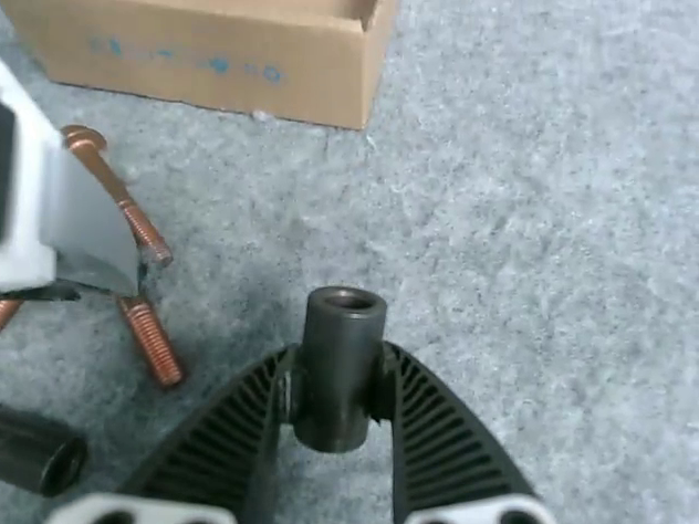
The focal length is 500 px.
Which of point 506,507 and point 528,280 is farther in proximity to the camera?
point 528,280

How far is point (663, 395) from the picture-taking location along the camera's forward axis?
0.531 feet

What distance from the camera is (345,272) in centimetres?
18.7

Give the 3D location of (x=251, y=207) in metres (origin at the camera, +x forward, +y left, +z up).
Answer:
(0.203, 0.040, 0.022)

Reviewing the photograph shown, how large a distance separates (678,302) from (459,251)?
80mm

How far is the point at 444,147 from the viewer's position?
21.5 centimetres

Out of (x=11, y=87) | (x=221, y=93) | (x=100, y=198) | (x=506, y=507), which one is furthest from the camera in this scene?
(x=221, y=93)

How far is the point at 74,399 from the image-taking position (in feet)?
0.556

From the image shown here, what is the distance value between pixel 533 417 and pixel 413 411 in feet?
0.255

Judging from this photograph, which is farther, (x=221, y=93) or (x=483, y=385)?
(x=221, y=93)

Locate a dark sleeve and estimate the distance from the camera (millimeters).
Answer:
[343,331], 113 millimeters

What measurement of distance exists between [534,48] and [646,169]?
0.083m

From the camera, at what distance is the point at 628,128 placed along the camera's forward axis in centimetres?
21.7

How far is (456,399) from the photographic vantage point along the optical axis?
0.103 metres

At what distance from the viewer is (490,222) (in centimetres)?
19.6

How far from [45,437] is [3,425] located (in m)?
0.014

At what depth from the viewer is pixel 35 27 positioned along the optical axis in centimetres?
20.9

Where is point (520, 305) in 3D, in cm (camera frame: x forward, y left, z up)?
(17.9, -6.2, -1.6)
